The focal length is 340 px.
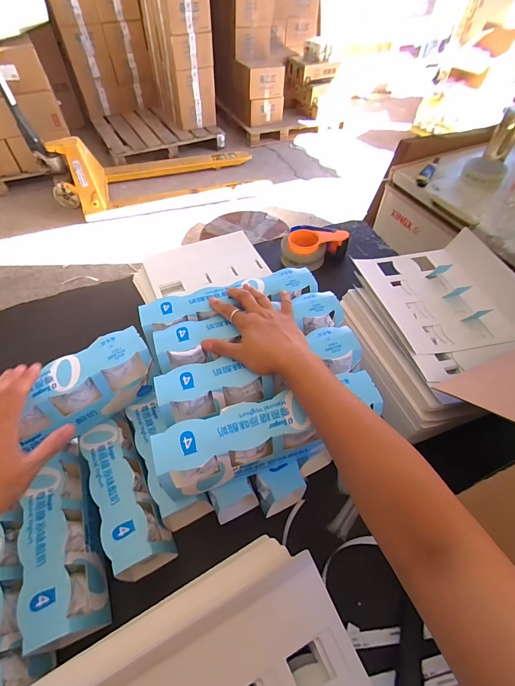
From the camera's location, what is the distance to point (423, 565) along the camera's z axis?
250 mm

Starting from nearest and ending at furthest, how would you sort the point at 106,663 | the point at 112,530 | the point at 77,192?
the point at 106,663, the point at 112,530, the point at 77,192

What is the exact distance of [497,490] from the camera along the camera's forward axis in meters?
0.389

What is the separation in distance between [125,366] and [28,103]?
8.195 feet

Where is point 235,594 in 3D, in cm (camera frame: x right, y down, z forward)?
(-2.3, 26.6, 35.5)

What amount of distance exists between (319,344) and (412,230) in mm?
876

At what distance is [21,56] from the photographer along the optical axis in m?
1.949

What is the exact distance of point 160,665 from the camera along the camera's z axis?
12.56 inches

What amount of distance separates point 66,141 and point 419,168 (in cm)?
207.8

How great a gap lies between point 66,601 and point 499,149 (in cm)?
142.2

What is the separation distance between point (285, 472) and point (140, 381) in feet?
0.772

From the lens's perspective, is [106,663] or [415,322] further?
[415,322]

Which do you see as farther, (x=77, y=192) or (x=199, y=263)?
(x=77, y=192)

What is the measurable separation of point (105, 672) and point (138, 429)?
9.78 inches

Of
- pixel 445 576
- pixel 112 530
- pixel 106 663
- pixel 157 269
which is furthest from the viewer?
pixel 157 269

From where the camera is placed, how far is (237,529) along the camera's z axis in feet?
1.580

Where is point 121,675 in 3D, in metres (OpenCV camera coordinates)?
(-0.126, 0.308, 0.310)

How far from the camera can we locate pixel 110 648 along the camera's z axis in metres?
0.325

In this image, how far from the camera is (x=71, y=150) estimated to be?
2.027 metres

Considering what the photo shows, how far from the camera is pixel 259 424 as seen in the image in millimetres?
379

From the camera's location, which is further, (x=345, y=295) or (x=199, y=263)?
(x=199, y=263)

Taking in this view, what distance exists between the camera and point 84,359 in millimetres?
428

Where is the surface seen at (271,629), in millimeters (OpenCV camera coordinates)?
(14, 288, 337)
